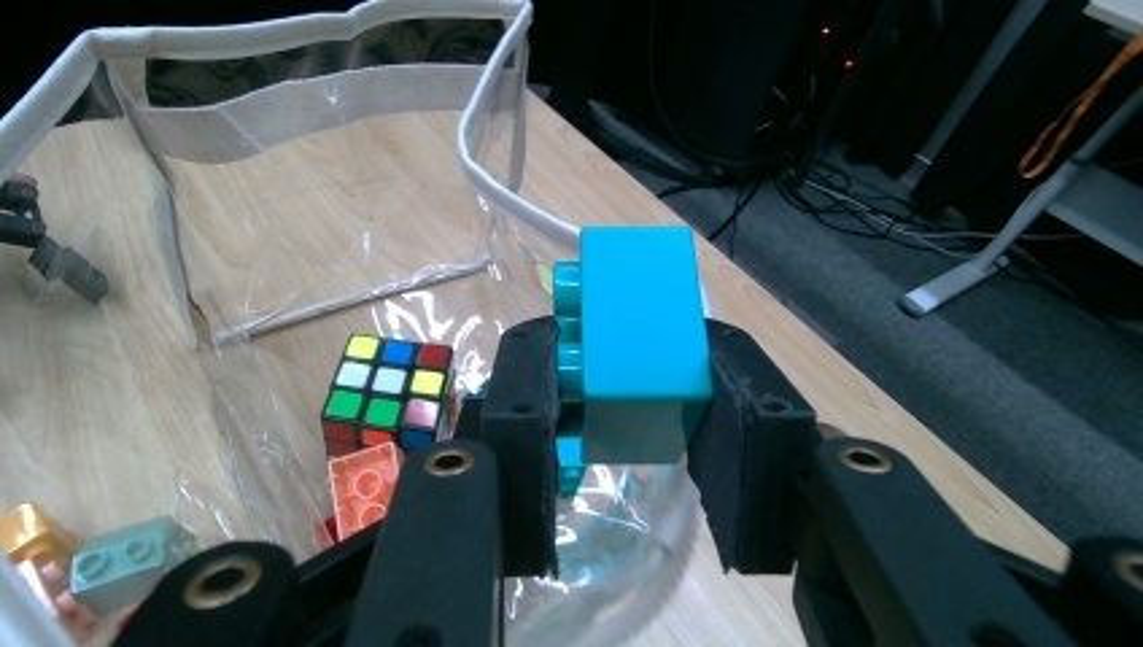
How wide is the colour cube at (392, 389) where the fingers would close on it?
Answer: Around 5.7 cm.
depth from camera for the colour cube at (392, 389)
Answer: Around 29.3 cm.
